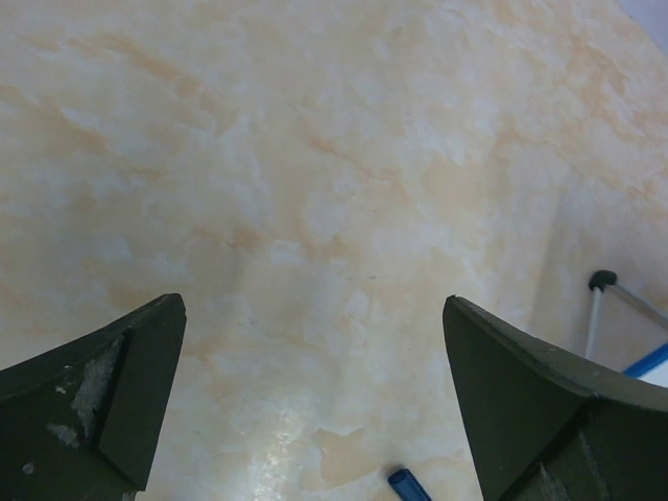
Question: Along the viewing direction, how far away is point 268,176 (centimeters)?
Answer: 24cm

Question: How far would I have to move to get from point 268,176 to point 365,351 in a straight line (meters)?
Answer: 0.11m

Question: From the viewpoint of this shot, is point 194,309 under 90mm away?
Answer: Nope

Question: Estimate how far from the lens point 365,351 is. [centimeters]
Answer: 25cm

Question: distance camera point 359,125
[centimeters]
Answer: 27cm

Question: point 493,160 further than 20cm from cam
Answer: Yep

